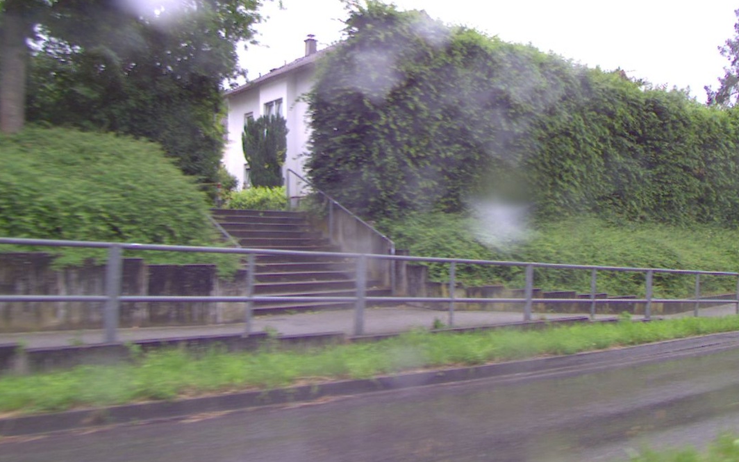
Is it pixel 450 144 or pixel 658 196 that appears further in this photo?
pixel 658 196

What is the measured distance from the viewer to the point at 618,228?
1695cm

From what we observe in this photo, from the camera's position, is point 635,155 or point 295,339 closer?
point 295,339

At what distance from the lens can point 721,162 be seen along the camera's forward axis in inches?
904

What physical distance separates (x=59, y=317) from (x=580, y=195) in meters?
13.7

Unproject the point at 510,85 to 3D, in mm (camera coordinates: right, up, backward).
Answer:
(3164, 3126, -15215)

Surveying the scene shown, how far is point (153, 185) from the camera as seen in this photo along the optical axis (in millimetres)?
9629

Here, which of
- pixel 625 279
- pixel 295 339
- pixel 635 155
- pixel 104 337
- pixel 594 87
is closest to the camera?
pixel 104 337

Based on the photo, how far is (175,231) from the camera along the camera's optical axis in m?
9.63

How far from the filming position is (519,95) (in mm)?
15653

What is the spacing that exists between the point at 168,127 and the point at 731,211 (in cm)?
1873

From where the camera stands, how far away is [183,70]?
1648 cm

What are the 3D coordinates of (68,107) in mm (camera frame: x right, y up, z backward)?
(-6850, 2710, -15740)

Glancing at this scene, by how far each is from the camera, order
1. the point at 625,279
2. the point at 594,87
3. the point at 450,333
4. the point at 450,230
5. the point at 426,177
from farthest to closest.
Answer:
the point at 594,87 > the point at 625,279 > the point at 426,177 > the point at 450,230 > the point at 450,333

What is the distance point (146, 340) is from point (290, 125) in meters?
28.1

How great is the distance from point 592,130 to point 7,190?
14.3 metres

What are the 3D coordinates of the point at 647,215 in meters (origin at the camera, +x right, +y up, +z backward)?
(8.32, 0.45, -20.21)

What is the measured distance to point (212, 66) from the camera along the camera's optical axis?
17.0 m

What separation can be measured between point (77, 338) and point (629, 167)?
670 inches

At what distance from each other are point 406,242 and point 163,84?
7.24 meters

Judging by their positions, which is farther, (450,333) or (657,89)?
(657,89)

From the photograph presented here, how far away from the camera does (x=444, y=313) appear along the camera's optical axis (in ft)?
31.1

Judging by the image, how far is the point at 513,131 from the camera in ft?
52.2
